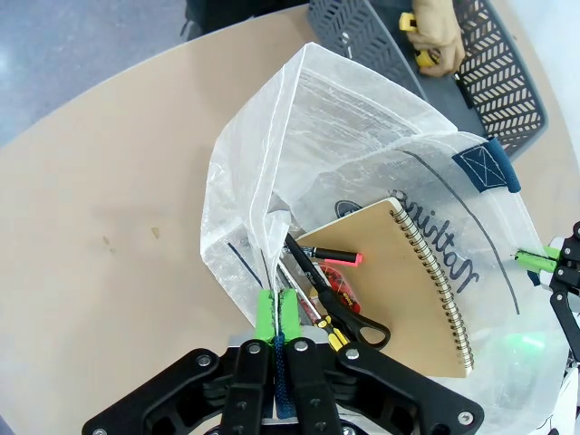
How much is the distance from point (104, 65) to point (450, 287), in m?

1.462

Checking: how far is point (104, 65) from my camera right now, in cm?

113.3

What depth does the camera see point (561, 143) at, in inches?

21.1

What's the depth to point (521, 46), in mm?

506

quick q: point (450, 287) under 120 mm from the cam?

no

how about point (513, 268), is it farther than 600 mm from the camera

no

